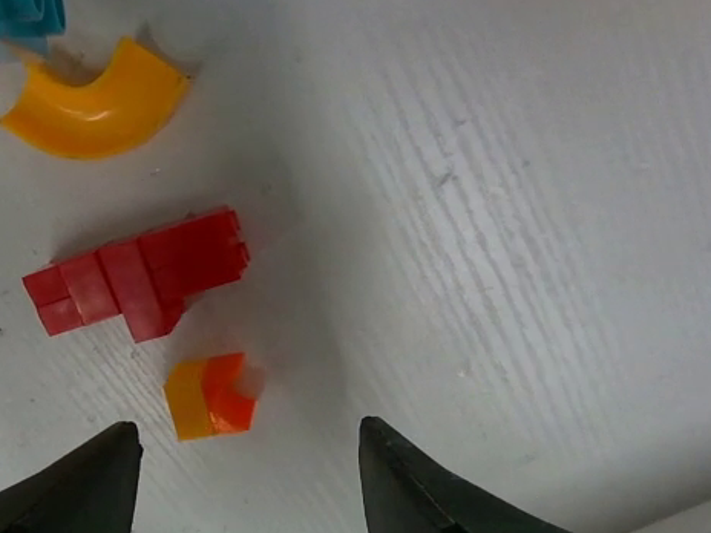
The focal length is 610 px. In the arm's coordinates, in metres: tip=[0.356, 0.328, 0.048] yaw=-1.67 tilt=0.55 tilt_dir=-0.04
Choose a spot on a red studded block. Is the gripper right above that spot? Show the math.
Red studded block: at (141, 277)
Where the gripper would land: (250, 422)
Offset right in the picture ≈ -0.024 m
Offset up in the picture ≈ 0.039 m
Picture right, in the arm's axes = (cos(yaw), sin(yaw)) = (cos(-1.67), sin(-1.67)) = (-0.099, -0.995)
Picture up, in the arm's axes = (-sin(yaw), cos(yaw)) = (0.995, -0.099)
Move = offset right * picture right + offset up * picture up = -0.024 * (-0.099, -0.995) + 0.039 * (0.995, -0.099) = (0.041, 0.020) m
New position = tip + move = (0.356, 0.328) + (0.041, 0.020) = (0.397, 0.348) m
Distance to move = sqrt(0.041^2 + 0.020^2) = 0.046 m
Lined up (within 0.02 m)? 0.046 >= 0.02, so no
